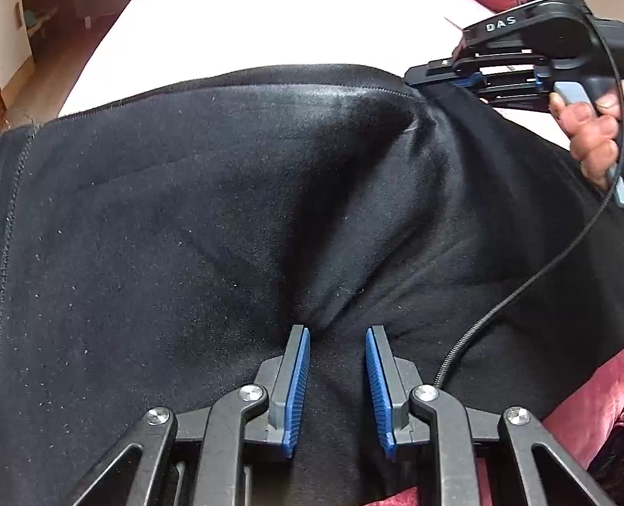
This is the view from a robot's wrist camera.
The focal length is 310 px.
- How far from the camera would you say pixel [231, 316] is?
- 0.120 m, roughly.
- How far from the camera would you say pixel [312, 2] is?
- 0.276 m, roughly.
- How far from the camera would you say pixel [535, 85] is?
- 0.166 m, roughly.
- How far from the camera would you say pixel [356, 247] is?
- 0.139 m, roughly.
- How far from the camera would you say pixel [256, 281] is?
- 0.126 m, roughly.
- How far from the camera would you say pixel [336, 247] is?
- 0.139 m, roughly.
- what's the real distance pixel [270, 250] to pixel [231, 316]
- roughly 0.032 m
